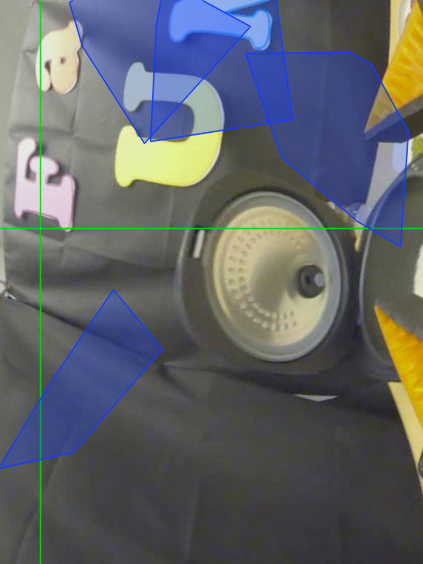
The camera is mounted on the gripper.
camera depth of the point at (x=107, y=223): 97.0cm
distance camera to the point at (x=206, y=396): 88.7cm
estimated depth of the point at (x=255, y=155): 81.2cm
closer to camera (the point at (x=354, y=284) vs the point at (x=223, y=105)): The point at (x=354, y=284)
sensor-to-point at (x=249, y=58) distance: 71.0cm
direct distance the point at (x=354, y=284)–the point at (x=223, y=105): 64.9cm
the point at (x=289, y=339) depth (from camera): 39.0cm
